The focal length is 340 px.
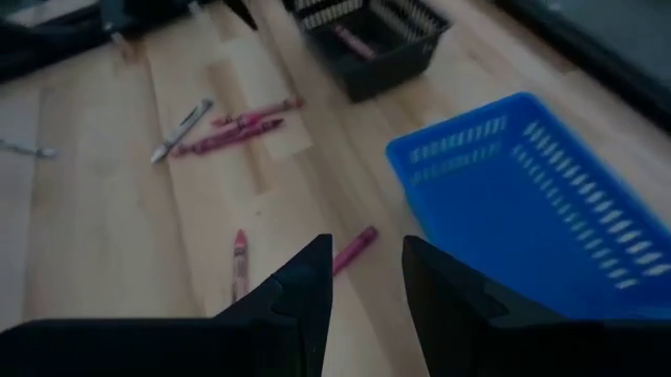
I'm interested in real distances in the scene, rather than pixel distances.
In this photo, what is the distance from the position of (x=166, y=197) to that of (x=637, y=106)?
41.4 cm

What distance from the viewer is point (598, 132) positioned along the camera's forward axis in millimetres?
280

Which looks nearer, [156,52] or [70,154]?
[70,154]

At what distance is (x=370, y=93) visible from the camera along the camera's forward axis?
1.069 ft

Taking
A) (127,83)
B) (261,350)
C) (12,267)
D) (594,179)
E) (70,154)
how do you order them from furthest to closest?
(127,83), (70,154), (12,267), (594,179), (261,350)

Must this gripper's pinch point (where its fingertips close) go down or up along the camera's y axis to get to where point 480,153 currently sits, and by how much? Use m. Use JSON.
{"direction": "up", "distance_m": 0.048}

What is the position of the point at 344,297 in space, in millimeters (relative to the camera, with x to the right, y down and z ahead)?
(4, 76, 241)

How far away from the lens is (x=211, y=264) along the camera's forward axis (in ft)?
0.88

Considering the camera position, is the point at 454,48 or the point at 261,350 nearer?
the point at 261,350

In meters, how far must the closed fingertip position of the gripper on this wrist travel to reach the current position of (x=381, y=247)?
0.15

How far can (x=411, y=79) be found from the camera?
340 millimetres

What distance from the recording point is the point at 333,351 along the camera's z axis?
0.23m

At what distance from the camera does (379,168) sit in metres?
0.29

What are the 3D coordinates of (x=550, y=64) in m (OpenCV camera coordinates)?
(0.204, -0.121, 0.325)

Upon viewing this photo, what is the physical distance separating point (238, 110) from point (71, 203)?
181 mm

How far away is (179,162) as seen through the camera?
328 mm

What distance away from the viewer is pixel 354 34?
0.39 meters

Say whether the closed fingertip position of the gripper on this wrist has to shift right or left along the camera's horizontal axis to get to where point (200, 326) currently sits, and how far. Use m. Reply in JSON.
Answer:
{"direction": "left", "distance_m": 0.025}

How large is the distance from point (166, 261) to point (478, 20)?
393 mm

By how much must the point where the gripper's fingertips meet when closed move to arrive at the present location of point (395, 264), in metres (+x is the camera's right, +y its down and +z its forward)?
(0.031, 0.035, 0.139)

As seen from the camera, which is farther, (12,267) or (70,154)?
(70,154)

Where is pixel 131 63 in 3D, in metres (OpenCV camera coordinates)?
(-0.259, -0.160, 0.424)

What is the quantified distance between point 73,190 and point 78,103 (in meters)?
0.13

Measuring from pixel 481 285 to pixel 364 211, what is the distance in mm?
203

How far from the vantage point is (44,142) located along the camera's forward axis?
0.37 m

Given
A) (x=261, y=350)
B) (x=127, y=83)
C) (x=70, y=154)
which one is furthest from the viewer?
(x=127, y=83)

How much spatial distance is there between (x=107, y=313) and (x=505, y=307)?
297mm
